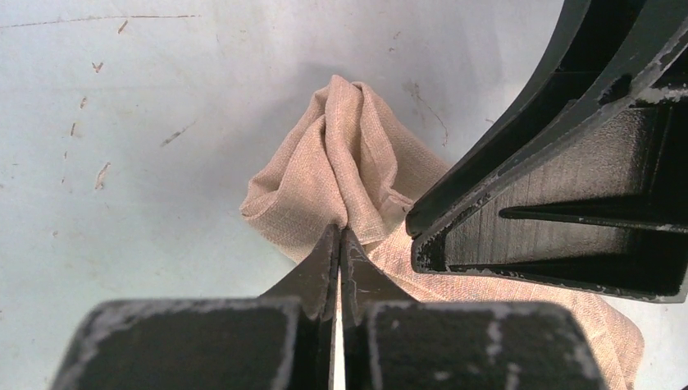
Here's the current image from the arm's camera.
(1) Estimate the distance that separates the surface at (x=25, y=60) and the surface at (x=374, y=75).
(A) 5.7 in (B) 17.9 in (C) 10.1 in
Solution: A
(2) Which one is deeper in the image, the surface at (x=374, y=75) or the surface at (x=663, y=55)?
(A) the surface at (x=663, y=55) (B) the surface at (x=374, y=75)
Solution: B
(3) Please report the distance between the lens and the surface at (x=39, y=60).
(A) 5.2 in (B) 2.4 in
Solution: A
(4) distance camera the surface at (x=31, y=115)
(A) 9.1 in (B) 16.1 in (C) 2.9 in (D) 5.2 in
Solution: D
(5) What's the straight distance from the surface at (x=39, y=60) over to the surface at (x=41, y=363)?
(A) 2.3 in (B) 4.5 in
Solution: B
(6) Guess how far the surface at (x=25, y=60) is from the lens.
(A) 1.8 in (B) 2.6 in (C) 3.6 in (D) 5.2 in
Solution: D
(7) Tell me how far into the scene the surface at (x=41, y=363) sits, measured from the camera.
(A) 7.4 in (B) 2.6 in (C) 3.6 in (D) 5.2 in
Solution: D
